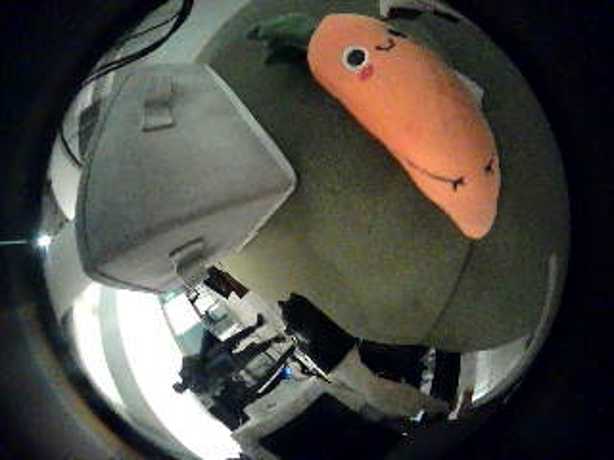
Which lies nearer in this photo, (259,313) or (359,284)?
(359,284)

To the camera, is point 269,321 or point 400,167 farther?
point 269,321

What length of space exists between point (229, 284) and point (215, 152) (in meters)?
1.134

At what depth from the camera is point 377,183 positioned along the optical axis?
106 millimetres

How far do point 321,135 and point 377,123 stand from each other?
0.068 m

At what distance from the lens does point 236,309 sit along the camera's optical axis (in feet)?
8.926

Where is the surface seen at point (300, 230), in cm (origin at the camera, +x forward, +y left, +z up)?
(17.1, 0.5, -0.5)

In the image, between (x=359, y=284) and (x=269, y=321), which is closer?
(x=359, y=284)

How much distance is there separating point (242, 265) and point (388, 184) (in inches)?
12.74

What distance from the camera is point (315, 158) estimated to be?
0.412 feet

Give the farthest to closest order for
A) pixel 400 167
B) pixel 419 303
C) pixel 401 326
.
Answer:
pixel 401 326 → pixel 419 303 → pixel 400 167

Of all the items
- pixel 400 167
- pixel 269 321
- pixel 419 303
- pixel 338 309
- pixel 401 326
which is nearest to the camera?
pixel 400 167

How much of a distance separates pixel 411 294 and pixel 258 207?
17.3 centimetres

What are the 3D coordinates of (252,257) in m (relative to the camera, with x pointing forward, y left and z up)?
(0.270, 0.102, -0.060)

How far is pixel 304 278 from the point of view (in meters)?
0.204

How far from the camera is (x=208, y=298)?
15.323 ft

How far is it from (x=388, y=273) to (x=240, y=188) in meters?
0.149

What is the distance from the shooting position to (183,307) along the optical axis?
159.88 inches

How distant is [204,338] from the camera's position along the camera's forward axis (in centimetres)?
126.2

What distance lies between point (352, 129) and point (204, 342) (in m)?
2.270

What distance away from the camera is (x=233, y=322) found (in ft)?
13.243

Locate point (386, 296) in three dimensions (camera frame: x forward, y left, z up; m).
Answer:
(0.138, -0.091, -0.077)

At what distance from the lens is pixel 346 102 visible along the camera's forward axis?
61 millimetres
